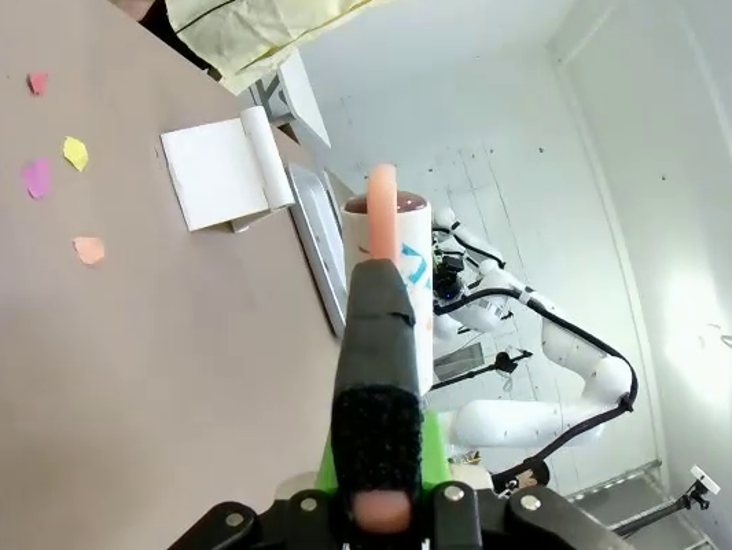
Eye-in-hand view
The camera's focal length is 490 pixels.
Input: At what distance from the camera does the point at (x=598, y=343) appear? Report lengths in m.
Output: About 1.156 m.
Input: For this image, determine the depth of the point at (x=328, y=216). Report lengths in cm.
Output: I'd estimate 125.1 cm.
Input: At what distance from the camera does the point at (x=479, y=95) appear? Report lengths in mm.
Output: Roughly 4069 mm from the viewpoint.
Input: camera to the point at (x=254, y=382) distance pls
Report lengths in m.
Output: Close to 0.488 m.
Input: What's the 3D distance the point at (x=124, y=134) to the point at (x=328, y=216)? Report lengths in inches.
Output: Estimated: 34.6 in.
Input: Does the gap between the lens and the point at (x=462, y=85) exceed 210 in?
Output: no
